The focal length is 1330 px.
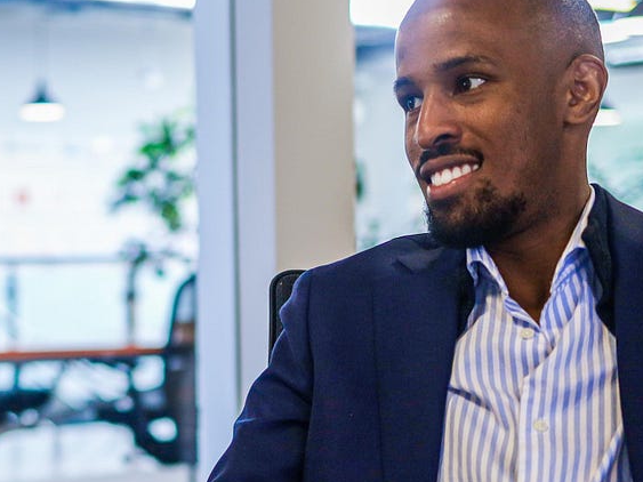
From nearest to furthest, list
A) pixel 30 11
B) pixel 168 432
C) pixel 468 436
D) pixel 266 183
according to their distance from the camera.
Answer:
pixel 468 436 → pixel 266 183 → pixel 168 432 → pixel 30 11

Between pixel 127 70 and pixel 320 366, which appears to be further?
pixel 127 70

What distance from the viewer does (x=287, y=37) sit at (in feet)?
7.50

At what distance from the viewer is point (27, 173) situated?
11207 mm

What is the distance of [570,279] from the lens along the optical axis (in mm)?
1505

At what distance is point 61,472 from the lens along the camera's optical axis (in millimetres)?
6794

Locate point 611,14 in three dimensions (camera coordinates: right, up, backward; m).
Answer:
(0.95, 0.76, -4.63)

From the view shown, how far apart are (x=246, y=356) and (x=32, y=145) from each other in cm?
917

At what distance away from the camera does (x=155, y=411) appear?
5.59 m

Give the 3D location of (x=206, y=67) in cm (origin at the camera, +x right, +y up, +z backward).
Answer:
(-21, 32, -246)

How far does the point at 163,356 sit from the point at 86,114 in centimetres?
632

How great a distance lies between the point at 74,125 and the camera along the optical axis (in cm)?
1143

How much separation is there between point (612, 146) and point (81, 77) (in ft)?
20.0

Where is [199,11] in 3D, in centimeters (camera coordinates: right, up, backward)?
(-22, 42, -245)

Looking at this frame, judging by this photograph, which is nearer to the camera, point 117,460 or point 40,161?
point 117,460

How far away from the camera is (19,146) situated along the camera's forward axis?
11.1 m

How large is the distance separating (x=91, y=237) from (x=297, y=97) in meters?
9.53

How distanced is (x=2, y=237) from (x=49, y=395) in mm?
5881

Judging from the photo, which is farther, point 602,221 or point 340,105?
point 340,105

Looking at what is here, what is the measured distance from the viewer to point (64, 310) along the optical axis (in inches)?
443

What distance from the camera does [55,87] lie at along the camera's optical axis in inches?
442

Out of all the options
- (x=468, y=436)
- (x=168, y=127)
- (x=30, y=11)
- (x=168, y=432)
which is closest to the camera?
(x=468, y=436)

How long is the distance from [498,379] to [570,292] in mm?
124
